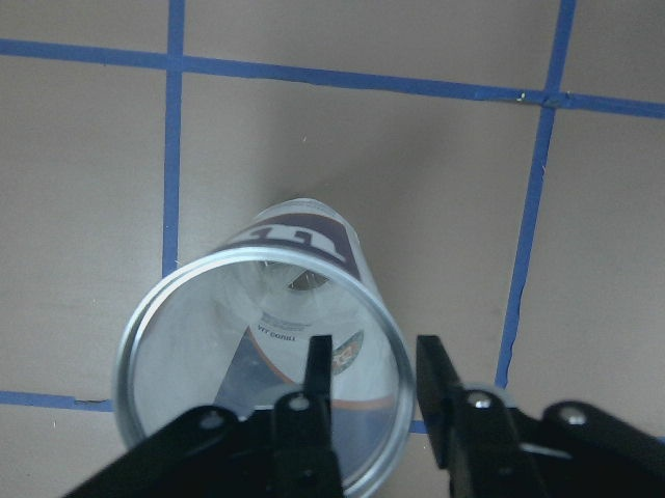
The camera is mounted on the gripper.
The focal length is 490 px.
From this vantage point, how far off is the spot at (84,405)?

The spot at (84,405) sits about 34.5 cm away.

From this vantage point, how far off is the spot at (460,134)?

The spot at (460,134) sits about 31.7 cm away.

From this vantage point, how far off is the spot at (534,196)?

The spot at (534,196) sits about 32.5 cm away.

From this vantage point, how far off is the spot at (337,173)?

The spot at (337,173) sits about 31.9 cm away.

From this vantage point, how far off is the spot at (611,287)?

The spot at (611,287) sits about 33.9 cm away.

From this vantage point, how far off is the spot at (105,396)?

The spot at (105,396) sits about 34.4 cm away.

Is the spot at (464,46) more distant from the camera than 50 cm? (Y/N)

N.

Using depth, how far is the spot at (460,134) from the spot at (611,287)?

The distance is about 15.3 cm.

